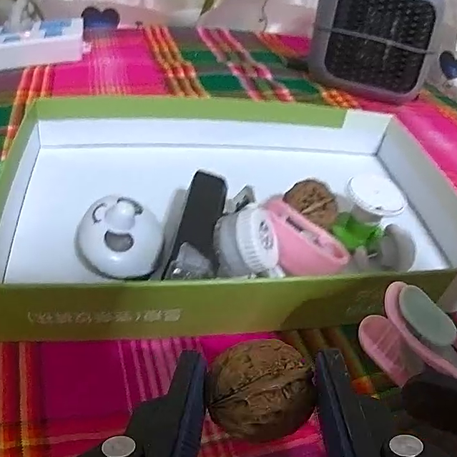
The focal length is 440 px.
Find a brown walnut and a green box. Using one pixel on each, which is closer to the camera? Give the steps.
Brown walnut: pixel (260, 397), depth ≈ 10.5 cm
Green box: pixel (146, 315), depth ≈ 15.9 cm
Comparison: 10.5 < 15.9
Closer: brown walnut
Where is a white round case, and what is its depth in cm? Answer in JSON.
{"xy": [119, 238], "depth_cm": 18.1}
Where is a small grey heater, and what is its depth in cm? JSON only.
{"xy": [378, 33], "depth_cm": 35.9}
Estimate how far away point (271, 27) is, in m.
0.523
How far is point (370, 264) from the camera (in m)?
0.218
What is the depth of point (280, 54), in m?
0.462
